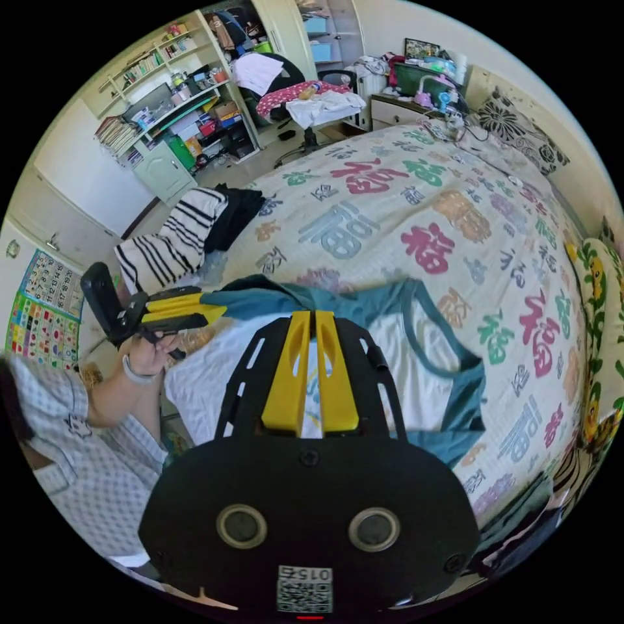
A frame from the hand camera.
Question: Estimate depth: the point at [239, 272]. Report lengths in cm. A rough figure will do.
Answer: It's about 37 cm away.

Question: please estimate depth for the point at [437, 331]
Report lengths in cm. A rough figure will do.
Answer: 26 cm or so.

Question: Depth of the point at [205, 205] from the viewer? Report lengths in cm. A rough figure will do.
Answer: Depth: 32 cm.

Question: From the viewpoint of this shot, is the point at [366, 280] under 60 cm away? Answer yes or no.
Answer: Yes

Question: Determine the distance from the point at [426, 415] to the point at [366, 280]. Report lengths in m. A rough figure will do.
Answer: Straight line: 0.25 m.

